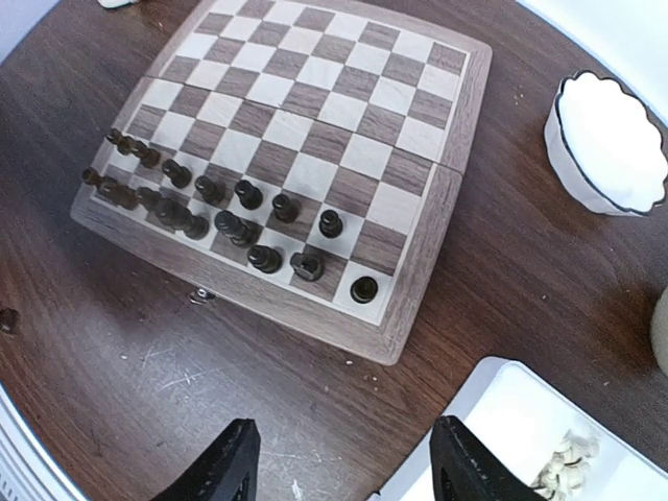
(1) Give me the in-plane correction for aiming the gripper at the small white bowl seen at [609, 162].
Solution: 257 mm right and 56 mm up.
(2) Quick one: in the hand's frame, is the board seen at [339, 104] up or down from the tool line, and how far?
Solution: 84 mm up.
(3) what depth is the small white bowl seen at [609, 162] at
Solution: Approximately 265 mm.
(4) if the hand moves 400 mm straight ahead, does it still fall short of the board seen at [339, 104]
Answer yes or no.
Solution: No.
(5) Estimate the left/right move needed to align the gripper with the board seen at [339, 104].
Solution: 2 mm left.
